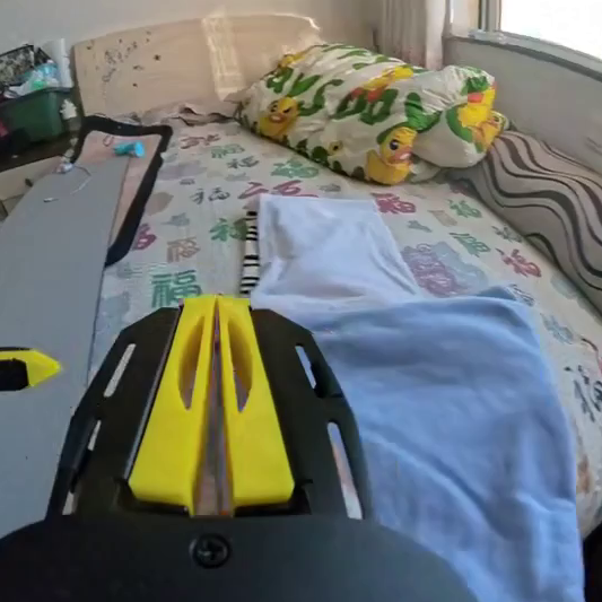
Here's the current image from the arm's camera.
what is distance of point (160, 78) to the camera around 63.8 in
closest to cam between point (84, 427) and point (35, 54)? point (84, 427)
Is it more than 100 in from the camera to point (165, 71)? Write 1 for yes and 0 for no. 0
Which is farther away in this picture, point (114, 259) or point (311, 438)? point (114, 259)
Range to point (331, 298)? around 20.1 in
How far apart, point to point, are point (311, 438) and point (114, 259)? around 27.1 in
